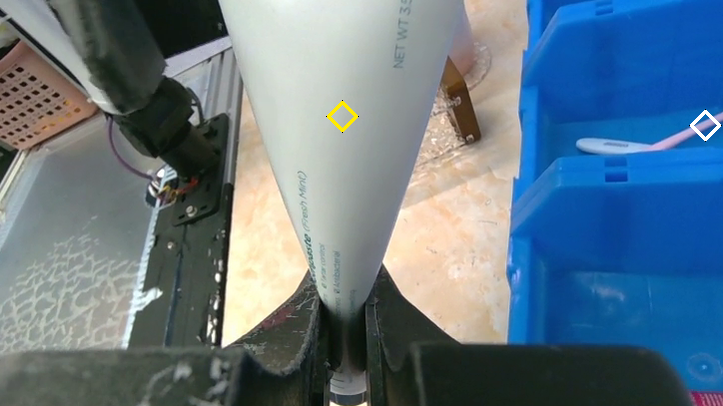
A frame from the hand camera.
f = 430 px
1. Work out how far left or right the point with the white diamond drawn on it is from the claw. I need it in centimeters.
27.2 cm right or so.
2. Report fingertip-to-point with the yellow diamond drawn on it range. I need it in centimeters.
The fingertips are 8.9 cm from the point with the yellow diamond drawn on it.
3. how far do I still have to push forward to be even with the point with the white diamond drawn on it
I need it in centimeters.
It's 18.6 cm.
